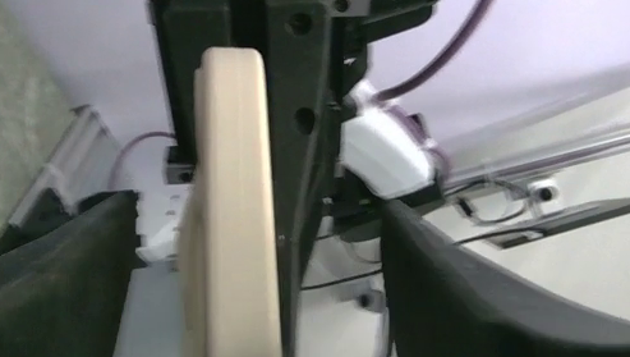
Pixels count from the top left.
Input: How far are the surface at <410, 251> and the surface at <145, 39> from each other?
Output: Around 28.5 in, point to point.
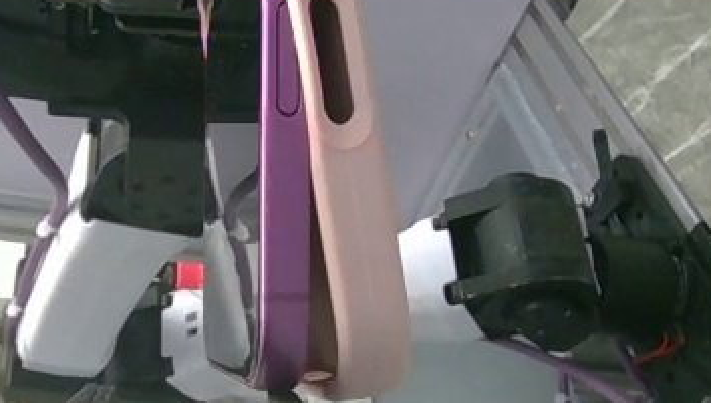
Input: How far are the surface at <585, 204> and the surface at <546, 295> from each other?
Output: Around 6.7 in, point to point.
